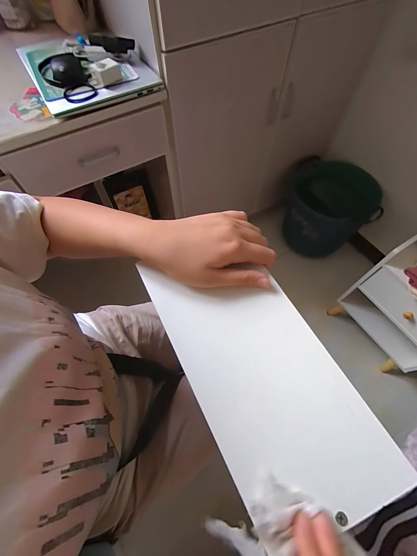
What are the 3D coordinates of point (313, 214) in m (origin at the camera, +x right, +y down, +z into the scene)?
(0.447, -0.270, 1.063)

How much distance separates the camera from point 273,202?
1.18 m

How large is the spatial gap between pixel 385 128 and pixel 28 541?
1.39 metres

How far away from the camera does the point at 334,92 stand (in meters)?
0.85

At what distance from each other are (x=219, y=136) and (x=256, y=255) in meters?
0.72

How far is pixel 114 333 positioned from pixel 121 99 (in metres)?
0.51

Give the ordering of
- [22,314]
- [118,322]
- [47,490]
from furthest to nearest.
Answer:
[118,322] → [22,314] → [47,490]

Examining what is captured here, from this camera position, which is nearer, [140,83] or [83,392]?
[83,392]

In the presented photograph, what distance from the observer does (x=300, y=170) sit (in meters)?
1.08

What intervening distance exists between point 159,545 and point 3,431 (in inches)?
42.61

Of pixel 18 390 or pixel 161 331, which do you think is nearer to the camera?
pixel 18 390

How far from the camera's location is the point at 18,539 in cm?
16.4

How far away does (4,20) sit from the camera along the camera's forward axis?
723mm

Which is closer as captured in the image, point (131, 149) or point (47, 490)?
point (47, 490)

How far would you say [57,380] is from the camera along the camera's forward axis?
0.789 ft

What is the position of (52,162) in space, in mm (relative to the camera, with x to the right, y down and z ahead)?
(-353, -262, 562)

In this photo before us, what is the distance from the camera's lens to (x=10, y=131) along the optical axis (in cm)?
50.7

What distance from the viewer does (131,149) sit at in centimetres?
64.2

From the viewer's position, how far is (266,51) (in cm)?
64.2

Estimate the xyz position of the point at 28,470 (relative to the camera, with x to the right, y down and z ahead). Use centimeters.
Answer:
(-13.7, 14.6, 18.9)

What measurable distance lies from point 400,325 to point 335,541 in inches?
32.74

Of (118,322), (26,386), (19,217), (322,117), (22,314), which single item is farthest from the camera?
(322,117)

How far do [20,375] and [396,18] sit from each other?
3.911 feet
